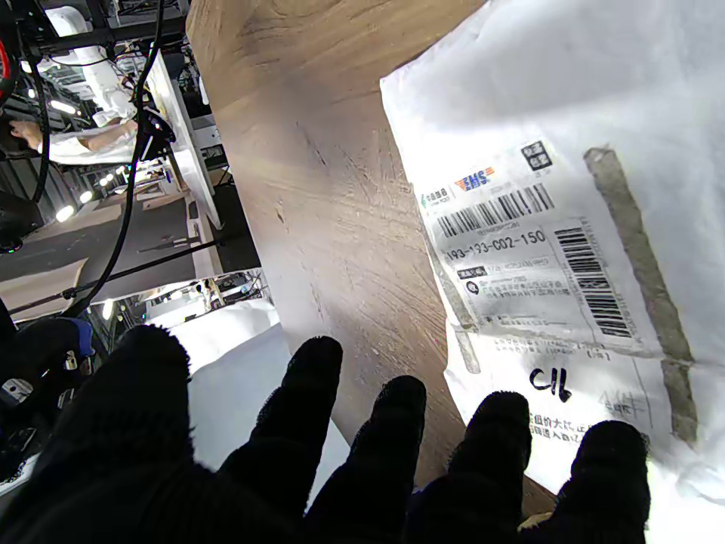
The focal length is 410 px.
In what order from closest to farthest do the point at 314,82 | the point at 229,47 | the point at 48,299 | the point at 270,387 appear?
the point at 314,82 < the point at 229,47 < the point at 270,387 < the point at 48,299

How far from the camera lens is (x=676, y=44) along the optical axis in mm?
99

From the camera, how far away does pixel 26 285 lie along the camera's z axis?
1558 mm

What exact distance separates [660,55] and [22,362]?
13.07 inches

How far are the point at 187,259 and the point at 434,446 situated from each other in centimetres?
149.8

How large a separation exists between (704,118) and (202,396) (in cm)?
102.4

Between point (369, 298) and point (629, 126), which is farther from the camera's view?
point (369, 298)

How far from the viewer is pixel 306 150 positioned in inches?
15.55

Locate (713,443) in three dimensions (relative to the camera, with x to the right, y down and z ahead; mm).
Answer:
(106, 52, 123)

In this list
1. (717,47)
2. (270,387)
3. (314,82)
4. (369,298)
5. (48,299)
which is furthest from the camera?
(48,299)

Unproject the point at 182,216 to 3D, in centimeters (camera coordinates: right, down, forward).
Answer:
(-82.1, -25.2, 188.0)

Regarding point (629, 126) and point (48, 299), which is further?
point (48, 299)

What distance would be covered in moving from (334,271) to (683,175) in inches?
14.22

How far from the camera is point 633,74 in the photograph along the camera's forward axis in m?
0.11

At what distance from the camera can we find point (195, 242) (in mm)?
1691

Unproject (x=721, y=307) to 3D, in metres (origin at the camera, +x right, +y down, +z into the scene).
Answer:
(0.096, 0.009, 0.110)

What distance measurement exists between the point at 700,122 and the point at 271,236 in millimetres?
637

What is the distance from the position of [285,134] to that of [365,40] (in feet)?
0.73

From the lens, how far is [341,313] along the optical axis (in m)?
0.48

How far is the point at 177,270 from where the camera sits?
1590 millimetres

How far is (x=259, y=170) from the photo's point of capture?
24.28 inches

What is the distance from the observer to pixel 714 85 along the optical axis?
0.317 ft

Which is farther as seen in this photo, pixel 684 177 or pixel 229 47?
pixel 229 47
